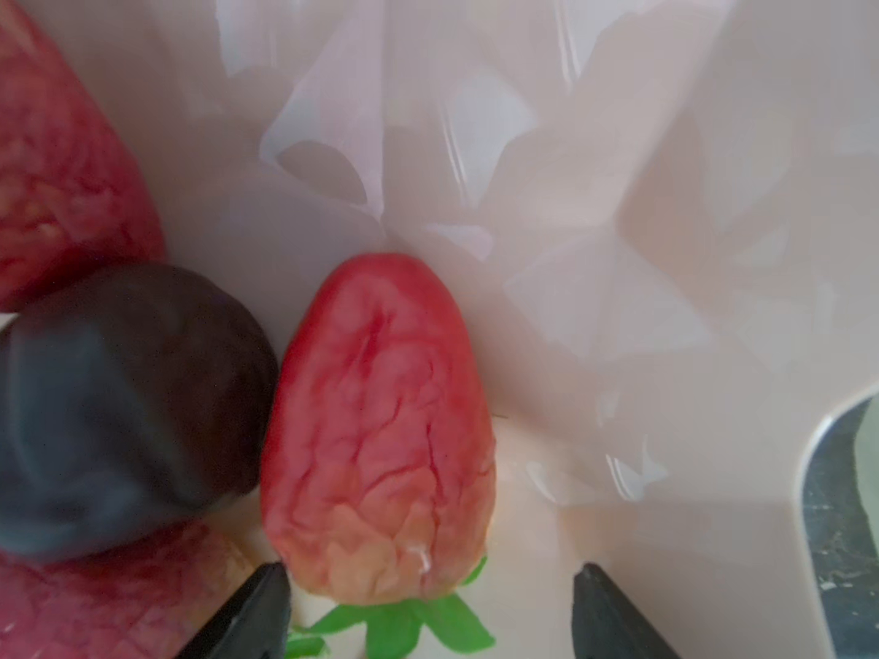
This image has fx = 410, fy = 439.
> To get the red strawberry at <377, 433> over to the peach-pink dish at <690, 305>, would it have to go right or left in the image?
right
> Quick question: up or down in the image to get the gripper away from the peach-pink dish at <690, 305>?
down
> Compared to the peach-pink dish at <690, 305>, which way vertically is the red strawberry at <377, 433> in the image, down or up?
down
